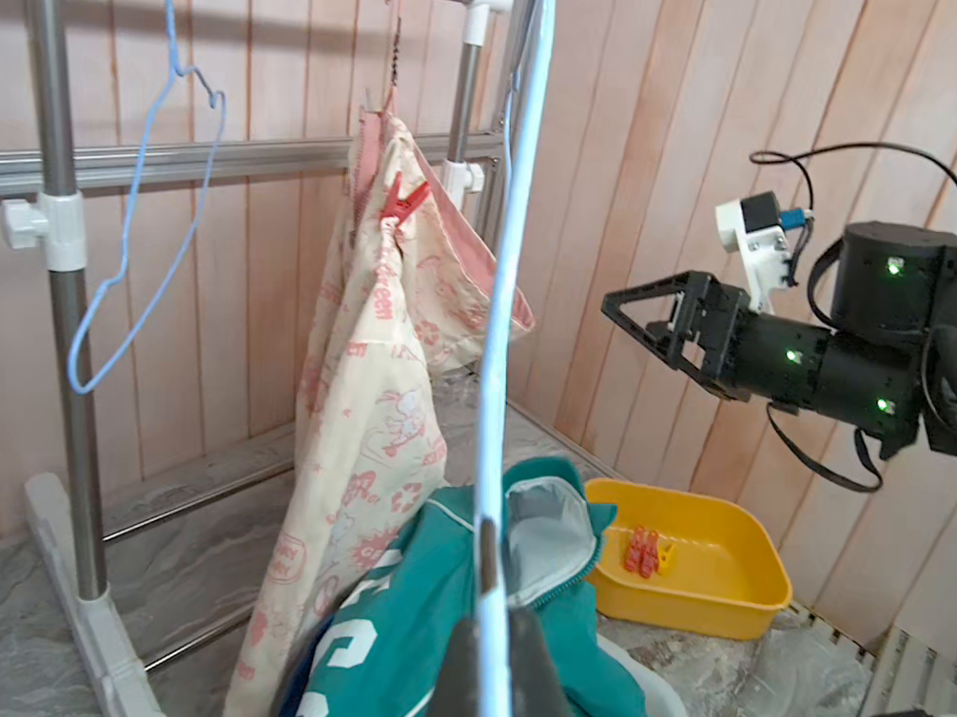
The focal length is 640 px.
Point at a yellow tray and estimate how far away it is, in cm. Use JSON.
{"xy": [730, 609], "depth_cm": 68.8}
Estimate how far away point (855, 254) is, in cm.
40.1
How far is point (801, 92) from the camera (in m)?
0.762
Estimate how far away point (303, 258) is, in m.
0.858
